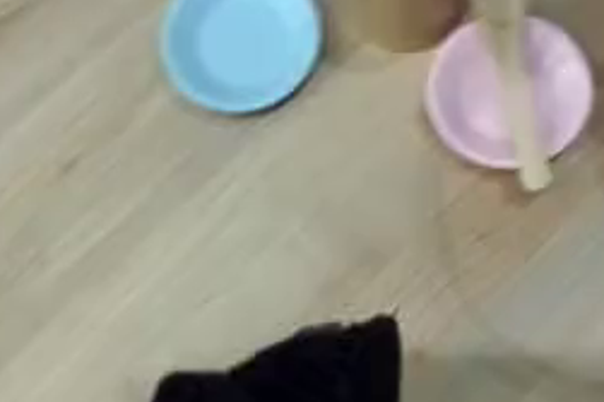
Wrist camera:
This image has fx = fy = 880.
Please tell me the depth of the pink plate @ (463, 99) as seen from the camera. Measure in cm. 43.1 cm
